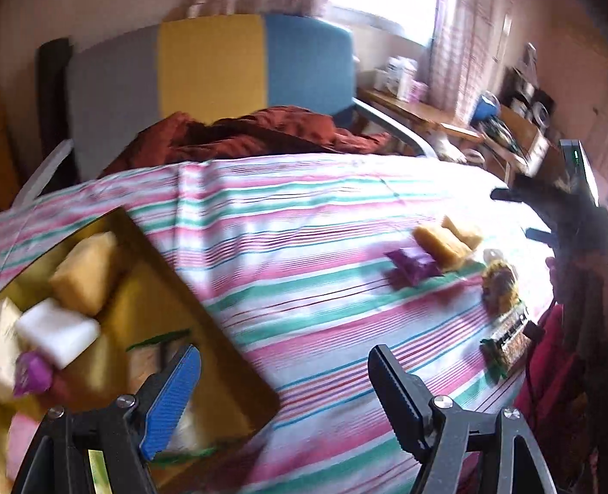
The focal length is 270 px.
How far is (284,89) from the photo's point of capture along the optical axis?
880mm

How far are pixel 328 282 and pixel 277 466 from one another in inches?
7.40

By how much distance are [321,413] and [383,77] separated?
60.96 inches

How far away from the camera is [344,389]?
19.6 cm

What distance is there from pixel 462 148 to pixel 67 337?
161.8 cm

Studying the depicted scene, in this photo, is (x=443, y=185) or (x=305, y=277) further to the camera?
(x=443, y=185)

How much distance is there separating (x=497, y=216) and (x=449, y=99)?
123.1cm

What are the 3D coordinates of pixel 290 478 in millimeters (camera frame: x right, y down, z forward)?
(-6, 166, 137)

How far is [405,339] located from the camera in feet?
0.788

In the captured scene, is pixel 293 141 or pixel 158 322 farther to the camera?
pixel 293 141

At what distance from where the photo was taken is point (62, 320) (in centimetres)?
17.0

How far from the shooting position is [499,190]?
248mm

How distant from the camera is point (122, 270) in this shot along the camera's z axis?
252 millimetres

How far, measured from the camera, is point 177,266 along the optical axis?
26.7 cm

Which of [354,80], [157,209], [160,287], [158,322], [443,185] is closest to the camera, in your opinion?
[158,322]

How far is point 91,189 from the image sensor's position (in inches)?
14.42

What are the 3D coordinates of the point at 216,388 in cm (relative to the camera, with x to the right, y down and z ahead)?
(-6.9, 11.2, 18.3)

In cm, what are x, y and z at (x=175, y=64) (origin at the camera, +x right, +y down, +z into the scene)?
(-42.6, -66.1, 68.7)

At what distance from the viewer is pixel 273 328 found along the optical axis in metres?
0.230

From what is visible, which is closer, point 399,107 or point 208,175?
point 208,175

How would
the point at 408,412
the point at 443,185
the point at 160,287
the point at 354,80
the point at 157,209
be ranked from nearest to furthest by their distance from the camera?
the point at 408,412 < the point at 160,287 < the point at 157,209 < the point at 443,185 < the point at 354,80

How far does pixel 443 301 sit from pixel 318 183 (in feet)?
0.876

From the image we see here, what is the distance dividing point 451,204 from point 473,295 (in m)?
0.236
